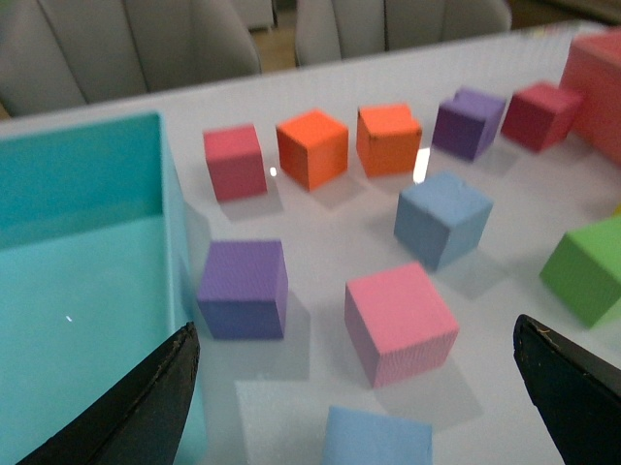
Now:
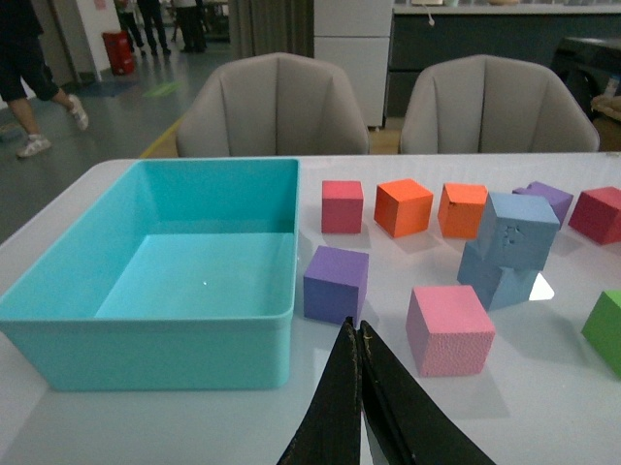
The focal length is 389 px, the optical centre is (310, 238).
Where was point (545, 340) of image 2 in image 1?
[503, 296]
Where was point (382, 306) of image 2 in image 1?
[312, 296]
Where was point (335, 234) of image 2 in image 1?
[235, 201]
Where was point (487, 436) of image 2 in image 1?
[464, 451]
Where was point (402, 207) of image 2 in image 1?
[312, 154]
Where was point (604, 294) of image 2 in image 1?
[566, 236]
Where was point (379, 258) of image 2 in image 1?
[297, 226]
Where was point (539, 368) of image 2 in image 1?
[503, 337]
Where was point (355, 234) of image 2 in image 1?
[261, 196]
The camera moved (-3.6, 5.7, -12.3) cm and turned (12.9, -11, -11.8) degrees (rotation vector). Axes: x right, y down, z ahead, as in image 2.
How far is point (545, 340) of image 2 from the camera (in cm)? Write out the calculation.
Same point in image 1: (503, 296)
Lens distortion: small
Without the rotation = (503, 296) rotated by (-12.9, 11, 11.8) degrees = (598, 461)
Shift in y = 461 - 340 = 121 px
Pixels from centre = 461 - 238 = 223 px
Depth = (focal length * move down - pixels from centre * move ahead) / shift = (389 * 5.7 - 223 * (-12.3)) / 121 = (2217.3 - (-2742.9)) / 121 = 4960.2 / 121 = 41.0 cm
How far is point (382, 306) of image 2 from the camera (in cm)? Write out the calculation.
Same point in image 1: (312, 296)
Lens distortion: small
Without the rotation = (312, 296) rotated by (-12.9, 11, 11.8) degrees = (367, 399)
Shift in y = 399 - 306 = 93 px
Pixels from centre = 399 - 238 = 161 px
Depth = (focal length * move down - pixels from centre * move ahead) / shift = (389 * 5.7 - 161 * (-12.3)) / 93 = (2217.3 - (-1980.3)) / 93 = 4197.6 / 93 = 45.1 cm
